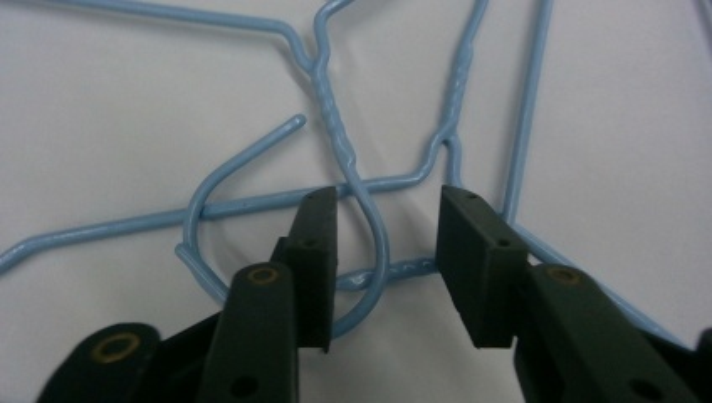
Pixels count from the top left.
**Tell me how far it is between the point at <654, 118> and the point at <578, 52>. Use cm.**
3.5 cm

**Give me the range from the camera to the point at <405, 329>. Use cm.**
11.5 cm

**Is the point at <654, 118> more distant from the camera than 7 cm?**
Yep

